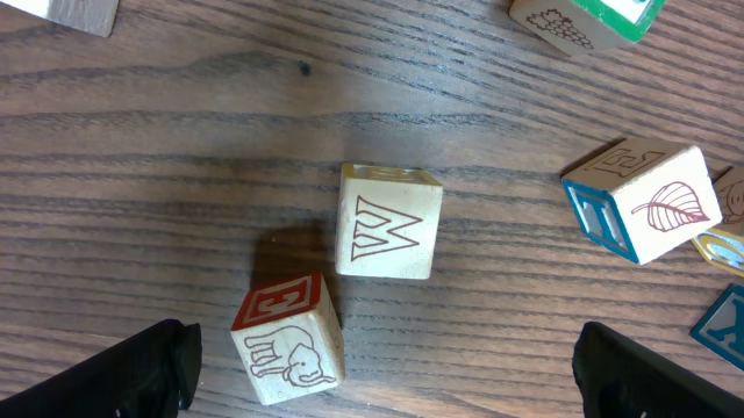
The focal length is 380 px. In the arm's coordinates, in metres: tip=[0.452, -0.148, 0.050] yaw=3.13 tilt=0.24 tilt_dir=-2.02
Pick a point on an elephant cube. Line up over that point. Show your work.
Elephant cube: at (288, 341)
Spot straight below the gripper: (357, 263)
Gap right in the picture ≈ -0.024 m
Gap up in the picture ≈ -0.014 m
Picture right, in the arm's axes = (cos(yaw), sin(yaw)) = (cos(3.13), sin(3.13)) = (-1.000, 0.012)
Picture up, in the arm's axes = (-sin(yaw), cos(yaw)) = (-0.012, -1.000)
Move = gap right * picture right + gap up * picture up = -0.024 * (-1.000, 0.012) + (-0.014) * (-0.012, -1.000) = (0.024, 0.014) m
New position = tip + move = (0.452, -0.148) + (0.024, 0.014) = (0.476, -0.134) m
Length of the move = sqrt(0.024^2 + 0.014^2) = 0.028 m
Lined up before the move (within 0.02 m)? 0.028 >= 0.02, so no
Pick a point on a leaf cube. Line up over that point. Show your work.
Leaf cube: at (639, 200)
Spot straight below the gripper: (357, 263)
Gap right in the picture ≈ 0.088 m
Gap up in the picture ≈ 0.031 m
Picture right, in the arm's axes = (cos(yaw), sin(yaw)) = (cos(3.13), sin(3.13)) = (-1.000, 0.012)
Picture up, in the arm's axes = (-sin(yaw), cos(yaw)) = (-0.012, -1.000)
Move = gap right * picture right + gap up * picture up = 0.088 * (-1.000, 0.012) + 0.031 * (-0.012, -1.000) = (-0.088, -0.030) m
New position = tip + move = (0.452, -0.148) + (-0.088, -0.030) = (0.364, -0.178) m
Length of the move = sqrt((-0.088)^2 + (-0.030)^2) = 0.093 m
Lined up before the move (within 0.02 m)? 0.093 >= 0.02, so no
